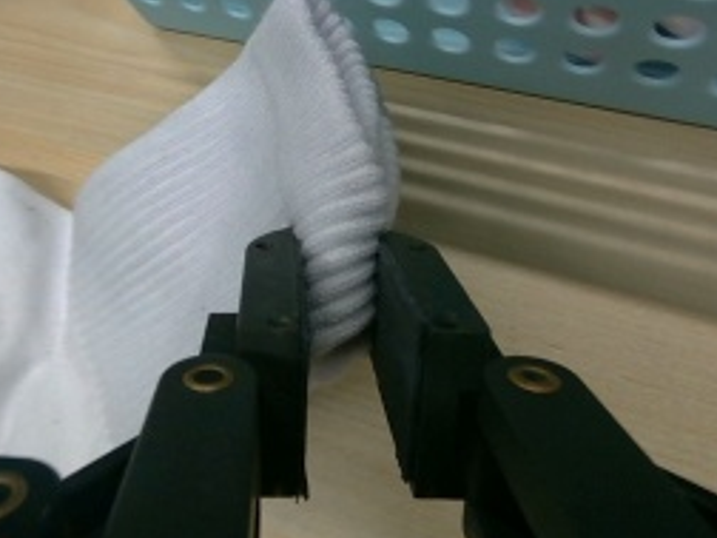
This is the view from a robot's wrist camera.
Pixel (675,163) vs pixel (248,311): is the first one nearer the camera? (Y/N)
N.
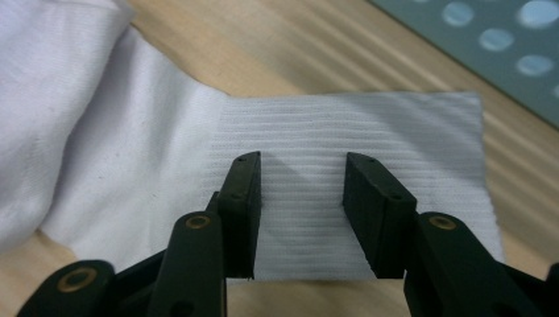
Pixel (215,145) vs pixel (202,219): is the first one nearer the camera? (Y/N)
N.
